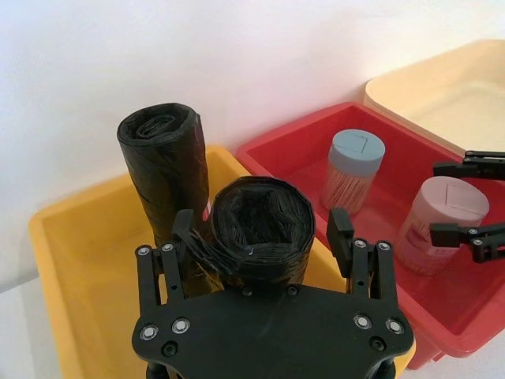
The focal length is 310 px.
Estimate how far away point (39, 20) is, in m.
0.18
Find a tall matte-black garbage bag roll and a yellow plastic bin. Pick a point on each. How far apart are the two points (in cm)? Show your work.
Tall matte-black garbage bag roll: pixel (160, 137), depth ≈ 17.3 cm
Yellow plastic bin: pixel (87, 236), depth ≈ 27.6 cm
Gap in the image plane ≈ 11.9 cm
Depth gap = 27.6 − 17.3 = 10.3 cm
Distance = √(gap in the image plane² + depth gap²) = √(11.9² + 10.3²) = 15.7 cm
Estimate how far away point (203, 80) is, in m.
0.27
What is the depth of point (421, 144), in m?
0.33
